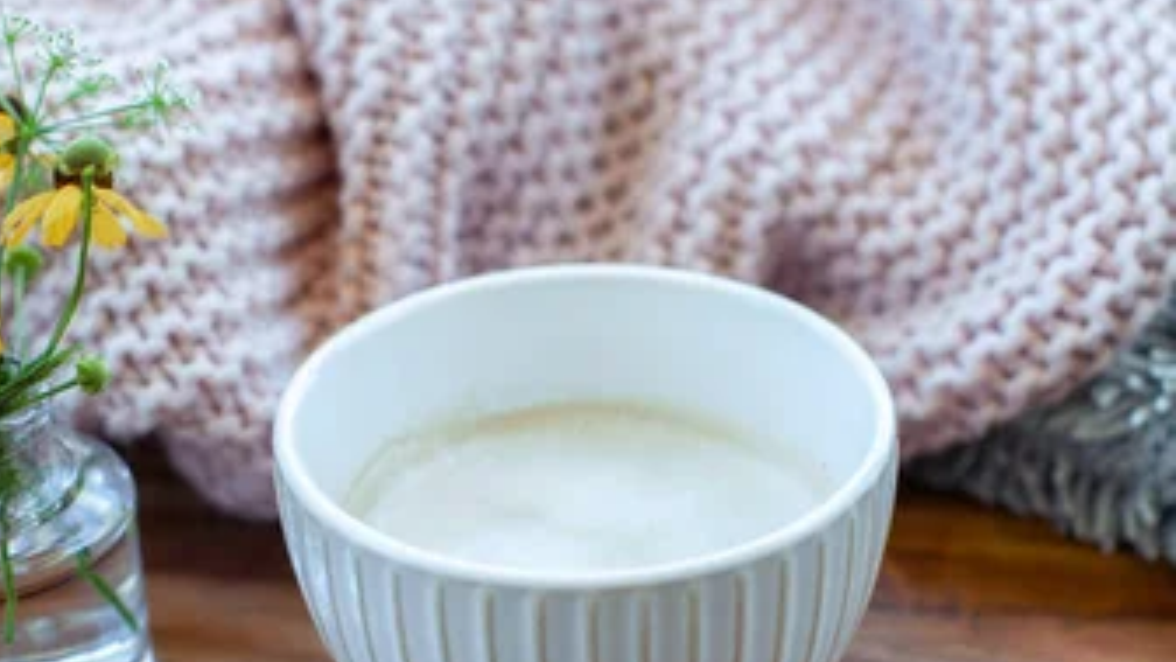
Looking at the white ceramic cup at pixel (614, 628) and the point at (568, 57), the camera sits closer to the white ceramic cup at pixel (614, 628).
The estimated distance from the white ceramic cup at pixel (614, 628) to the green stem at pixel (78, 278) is 122 mm.
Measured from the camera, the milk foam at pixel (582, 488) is 663 mm away.
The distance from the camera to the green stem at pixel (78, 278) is 634 mm.
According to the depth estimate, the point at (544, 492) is 663 mm from the camera.
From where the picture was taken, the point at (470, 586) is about 601 mm away.
